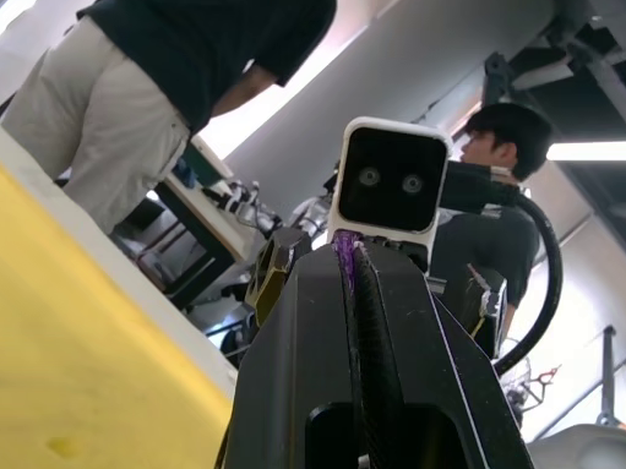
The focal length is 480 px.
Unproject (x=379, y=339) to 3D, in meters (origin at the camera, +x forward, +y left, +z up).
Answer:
(0.068, -0.009, -0.015)

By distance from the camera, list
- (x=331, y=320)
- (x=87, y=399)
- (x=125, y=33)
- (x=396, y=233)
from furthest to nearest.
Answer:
(x=125, y=33), (x=87, y=399), (x=396, y=233), (x=331, y=320)

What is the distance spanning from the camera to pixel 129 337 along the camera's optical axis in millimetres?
484

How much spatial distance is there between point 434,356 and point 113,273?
59.2 cm

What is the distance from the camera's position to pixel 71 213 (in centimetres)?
63.7

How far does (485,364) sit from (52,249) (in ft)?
1.737

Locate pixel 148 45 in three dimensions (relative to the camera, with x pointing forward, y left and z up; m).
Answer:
(0.986, 0.346, 0.398)

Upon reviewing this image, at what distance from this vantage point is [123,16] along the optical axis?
3.213 feet

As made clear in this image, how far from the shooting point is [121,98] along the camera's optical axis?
982 millimetres

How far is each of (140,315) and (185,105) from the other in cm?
60.7

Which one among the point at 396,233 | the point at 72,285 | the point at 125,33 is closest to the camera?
the point at 396,233

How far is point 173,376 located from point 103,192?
649mm

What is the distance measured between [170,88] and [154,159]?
15.7 centimetres

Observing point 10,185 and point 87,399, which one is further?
point 10,185

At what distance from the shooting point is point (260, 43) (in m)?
1.124

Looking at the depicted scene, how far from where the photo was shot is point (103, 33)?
97.7cm

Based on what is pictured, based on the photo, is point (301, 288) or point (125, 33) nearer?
point (301, 288)

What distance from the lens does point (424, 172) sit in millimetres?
211

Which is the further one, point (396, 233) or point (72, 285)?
point (72, 285)

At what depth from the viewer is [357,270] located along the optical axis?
0.285 feet

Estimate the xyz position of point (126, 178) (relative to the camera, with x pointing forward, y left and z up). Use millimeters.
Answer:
(1026, 404, 123)

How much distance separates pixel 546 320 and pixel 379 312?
13.9 centimetres

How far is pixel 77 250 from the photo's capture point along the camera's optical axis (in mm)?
553
